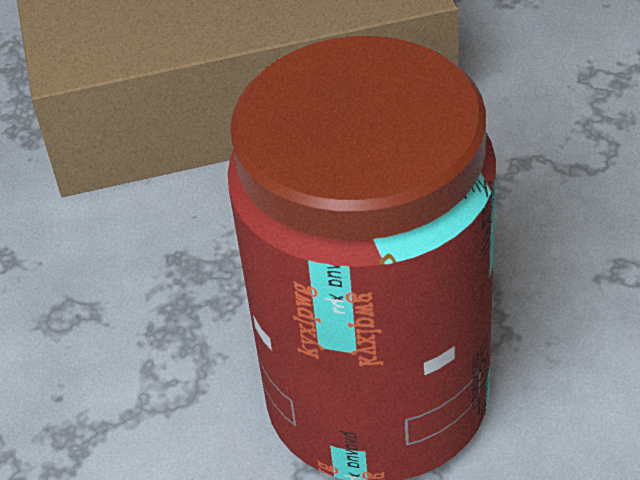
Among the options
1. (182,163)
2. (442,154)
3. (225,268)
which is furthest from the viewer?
(182,163)

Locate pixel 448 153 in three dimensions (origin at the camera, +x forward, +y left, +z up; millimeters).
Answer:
(358, -34, 23)

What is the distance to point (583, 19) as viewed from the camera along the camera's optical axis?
1.955 feet

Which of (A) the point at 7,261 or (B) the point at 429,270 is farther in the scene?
(A) the point at 7,261

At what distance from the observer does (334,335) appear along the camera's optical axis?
38.4 centimetres

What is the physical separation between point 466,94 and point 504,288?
0.456 ft

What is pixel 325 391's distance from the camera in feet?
1.334

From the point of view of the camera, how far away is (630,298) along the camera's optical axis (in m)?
0.489

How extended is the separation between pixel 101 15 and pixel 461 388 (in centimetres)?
21.9

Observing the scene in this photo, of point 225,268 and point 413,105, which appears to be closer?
point 413,105

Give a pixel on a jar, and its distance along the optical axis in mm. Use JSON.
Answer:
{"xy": [367, 252], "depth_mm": 360}

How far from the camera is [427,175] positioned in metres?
0.353

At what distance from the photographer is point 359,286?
1.203 feet

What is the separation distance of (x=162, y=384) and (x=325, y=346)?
0.108 m

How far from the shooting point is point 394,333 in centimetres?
38.2

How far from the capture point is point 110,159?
0.536 metres

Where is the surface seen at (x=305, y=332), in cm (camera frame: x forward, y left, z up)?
(38.8, 0.4, -2.6)

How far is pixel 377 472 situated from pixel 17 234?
185mm
